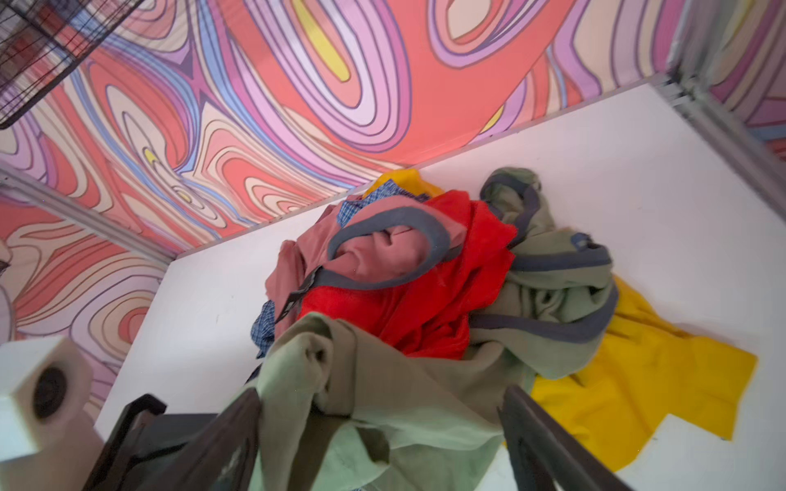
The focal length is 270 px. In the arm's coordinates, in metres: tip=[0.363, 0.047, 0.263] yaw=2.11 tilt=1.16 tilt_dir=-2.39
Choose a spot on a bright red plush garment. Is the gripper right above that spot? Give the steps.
Bright red plush garment: at (416, 316)
Going straight down, the gripper lands at: (485, 440)
Error right in the image ~ -0.011 m
Error up in the image ~ 0.065 m
Image right, in the arm's axes = (cos(yaw), sin(yaw)) = (cos(2.11), sin(2.11)) = (-0.513, 0.858)
Image up, in the arm's axes = (-sin(yaw), cos(yaw)) = (-0.858, -0.513)
Move = error right * image right + error up * image up = -0.011 * (-0.513, 0.858) + 0.065 * (-0.858, -0.513) = (-0.050, -0.043) m
Goal = tip + move = (0.363, 0.047) + (-0.050, -0.043) = (0.313, 0.004) m
Length of the move = sqrt((-0.050)**2 + (-0.043)**2) = 0.066 m
Lined up (within 0.02 m)? 0.066 >= 0.02, so no
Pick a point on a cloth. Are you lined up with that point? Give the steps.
Cloth: at (656, 370)
Going straight down, the gripper lands at: (485, 440)
Error right in the image ~ 0.149 m
Error up in the image ~ 0.039 m
Image right, in the arm's axes = (cos(yaw), sin(yaw)) = (cos(2.11), sin(2.11)) = (-0.513, 0.858)
Image up, in the arm's axes = (-sin(yaw), cos(yaw)) = (-0.858, -0.513)
Move = error right * image right + error up * image up = 0.149 * (-0.513, 0.858) + 0.039 * (-0.858, -0.513) = (-0.110, 0.108) m
Goal = tip + move = (0.363, 0.047) + (-0.110, 0.108) = (0.253, 0.155) m
Length of the move = sqrt((-0.110)**2 + 0.108**2) = 0.154 m
Lined up (within 0.02 m)? 0.154 >= 0.02, so no
